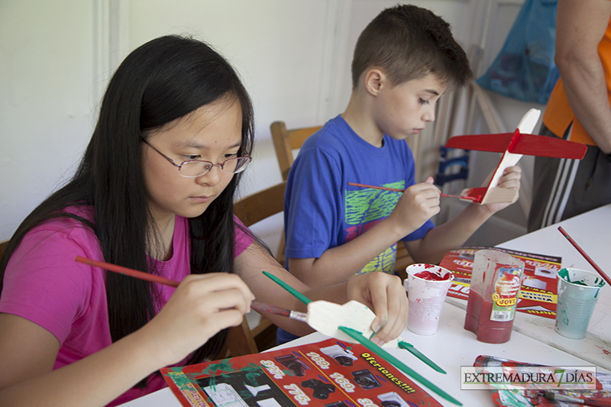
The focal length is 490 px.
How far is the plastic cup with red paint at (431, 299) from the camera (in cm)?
82.0
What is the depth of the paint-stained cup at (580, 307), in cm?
83.9
